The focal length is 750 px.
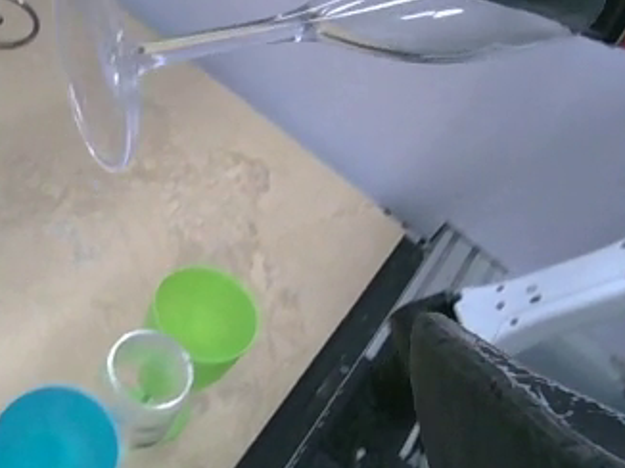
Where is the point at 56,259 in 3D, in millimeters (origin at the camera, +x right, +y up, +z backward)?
(-254, -26, -720)

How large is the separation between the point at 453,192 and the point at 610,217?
184mm

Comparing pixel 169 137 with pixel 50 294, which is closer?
pixel 50 294

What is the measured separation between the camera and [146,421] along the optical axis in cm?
48.5

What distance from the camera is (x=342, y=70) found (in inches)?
37.65

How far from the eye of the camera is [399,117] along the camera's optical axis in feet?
3.126

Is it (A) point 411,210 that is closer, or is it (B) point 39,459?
(B) point 39,459

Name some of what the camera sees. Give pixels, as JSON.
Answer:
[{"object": "glass", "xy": [374, 4]}]

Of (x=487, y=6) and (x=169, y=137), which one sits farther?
(x=169, y=137)

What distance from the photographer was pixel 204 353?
1.992 ft

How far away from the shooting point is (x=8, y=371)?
631 millimetres

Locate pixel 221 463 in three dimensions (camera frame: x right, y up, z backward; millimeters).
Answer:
(-83, -206, -676)

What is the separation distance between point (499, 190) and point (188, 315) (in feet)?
1.615

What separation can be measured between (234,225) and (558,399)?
2.507 ft

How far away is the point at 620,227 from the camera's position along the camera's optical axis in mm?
897

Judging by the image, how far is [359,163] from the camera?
1.018 metres

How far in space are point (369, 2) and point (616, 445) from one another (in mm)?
210

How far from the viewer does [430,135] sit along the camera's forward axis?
946 millimetres
